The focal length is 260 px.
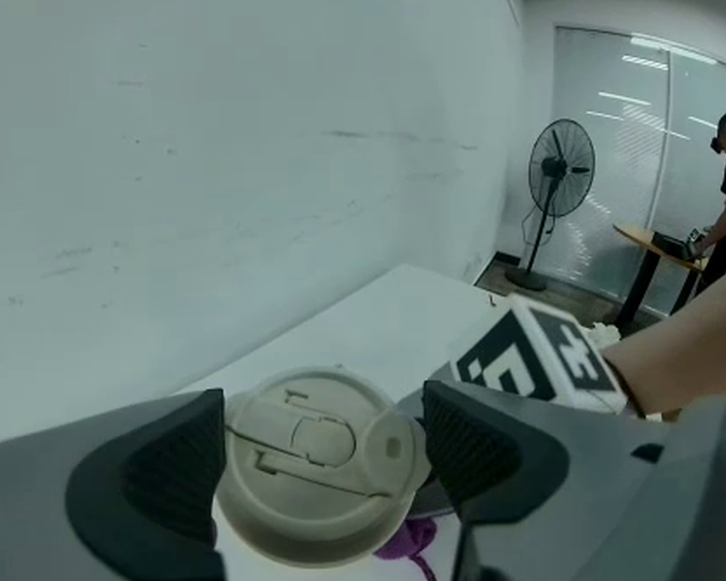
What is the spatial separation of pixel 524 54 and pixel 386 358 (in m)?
2.64

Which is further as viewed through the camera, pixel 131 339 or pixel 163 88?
pixel 131 339

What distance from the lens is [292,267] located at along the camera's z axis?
0.43 metres

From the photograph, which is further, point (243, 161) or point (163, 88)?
point (243, 161)

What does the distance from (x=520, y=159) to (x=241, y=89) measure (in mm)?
2367

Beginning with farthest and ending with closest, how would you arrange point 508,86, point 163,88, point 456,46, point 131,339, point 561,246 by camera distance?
point 561,246 > point 508,86 > point 456,46 > point 131,339 > point 163,88

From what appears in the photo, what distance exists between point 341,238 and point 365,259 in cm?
11.2

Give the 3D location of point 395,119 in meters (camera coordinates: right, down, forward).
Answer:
(0.083, -0.378, 0.522)

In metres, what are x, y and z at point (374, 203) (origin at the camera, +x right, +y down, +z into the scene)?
(0.028, -0.191, 0.562)

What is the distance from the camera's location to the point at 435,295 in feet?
1.96

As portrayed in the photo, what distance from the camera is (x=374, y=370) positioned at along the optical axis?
393 millimetres

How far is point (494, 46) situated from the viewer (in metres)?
0.95

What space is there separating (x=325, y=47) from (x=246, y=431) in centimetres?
49.4

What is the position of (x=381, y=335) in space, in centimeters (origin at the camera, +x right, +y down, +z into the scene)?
(3.2, 7.9, 46.1)

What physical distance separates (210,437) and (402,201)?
0.66 metres

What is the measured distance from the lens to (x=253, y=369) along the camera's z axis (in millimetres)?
358

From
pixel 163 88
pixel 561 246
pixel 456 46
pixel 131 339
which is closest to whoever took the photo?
pixel 163 88

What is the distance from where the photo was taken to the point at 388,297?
57.1 centimetres

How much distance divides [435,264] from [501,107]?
1.10 meters

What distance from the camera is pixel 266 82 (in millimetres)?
272

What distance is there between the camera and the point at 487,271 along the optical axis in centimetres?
211.1

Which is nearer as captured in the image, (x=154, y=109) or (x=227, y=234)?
(x=154, y=109)

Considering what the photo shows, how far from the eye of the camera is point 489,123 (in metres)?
1.12
